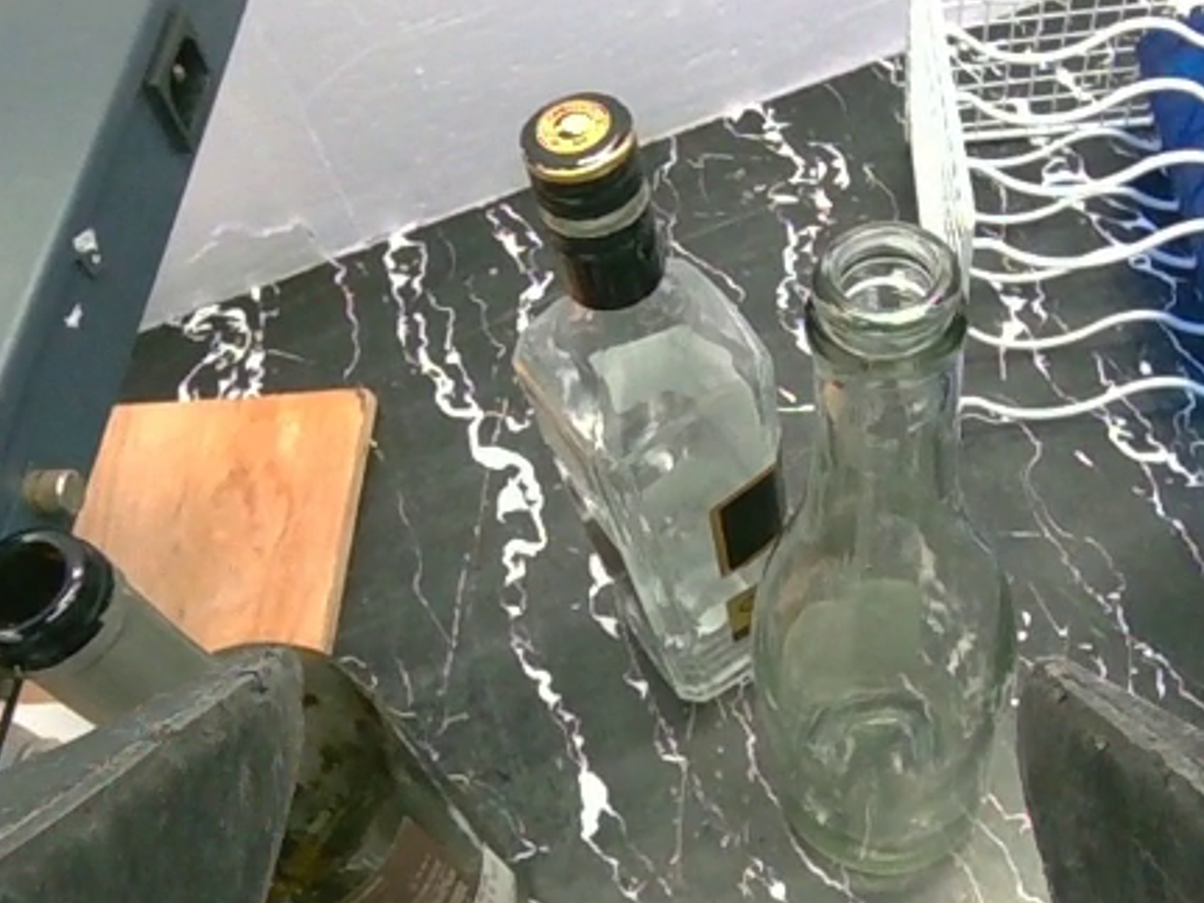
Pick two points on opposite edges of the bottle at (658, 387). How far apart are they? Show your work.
Real size ≈ 7.1 cm
Edge pixels: (546, 439), (760, 341)
Apparent size = √((760 − 546)² + (439 − 341)²) = 235 px
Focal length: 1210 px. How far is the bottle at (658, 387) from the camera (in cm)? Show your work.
Distance from the camera = focal length × real size / apparent size = 1210 × 7.1 / 235 = 36.6 cm
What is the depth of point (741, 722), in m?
0.508
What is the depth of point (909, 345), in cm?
22.9
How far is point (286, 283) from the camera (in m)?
0.676
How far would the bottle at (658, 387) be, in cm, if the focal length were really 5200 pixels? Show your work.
Distance from the camera = focal length × real size / apparent size = 5200 × 7.1 / 235 = 157.1 cm
